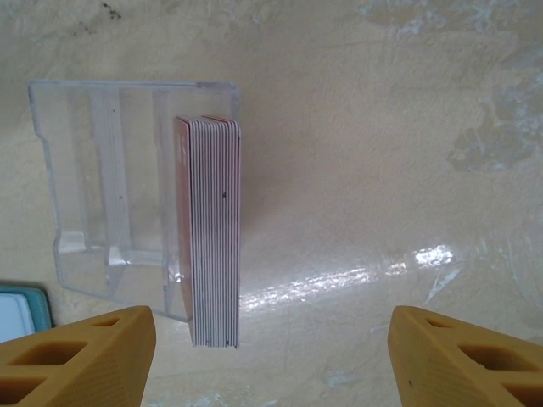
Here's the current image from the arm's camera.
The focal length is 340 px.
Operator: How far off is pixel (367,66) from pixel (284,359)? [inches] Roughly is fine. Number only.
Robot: 7
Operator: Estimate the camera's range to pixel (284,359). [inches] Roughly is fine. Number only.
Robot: 9
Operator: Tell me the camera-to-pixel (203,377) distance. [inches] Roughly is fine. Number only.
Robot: 9
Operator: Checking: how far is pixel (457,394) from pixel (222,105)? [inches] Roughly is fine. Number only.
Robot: 6
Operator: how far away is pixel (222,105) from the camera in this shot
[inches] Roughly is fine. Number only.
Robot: 7
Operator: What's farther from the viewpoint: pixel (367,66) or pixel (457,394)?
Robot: pixel (367,66)
